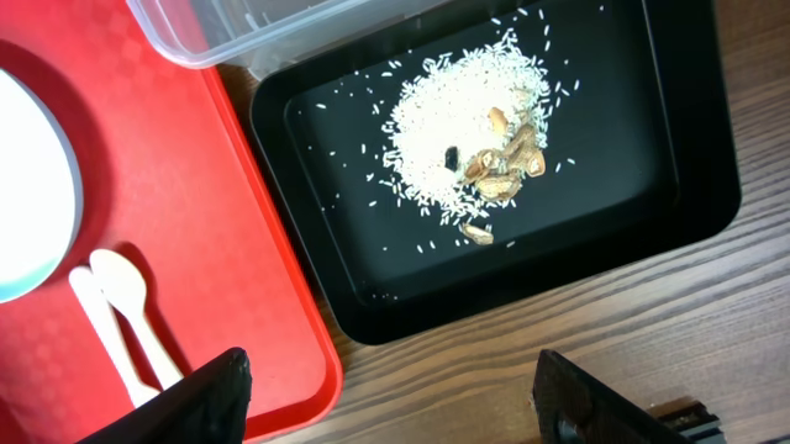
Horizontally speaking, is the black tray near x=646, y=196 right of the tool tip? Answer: yes
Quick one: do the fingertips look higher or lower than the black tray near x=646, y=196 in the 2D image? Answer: lower
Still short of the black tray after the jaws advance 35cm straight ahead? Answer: no
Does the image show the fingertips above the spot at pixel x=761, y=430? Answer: yes
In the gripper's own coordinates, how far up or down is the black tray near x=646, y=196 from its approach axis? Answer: 3.1cm down
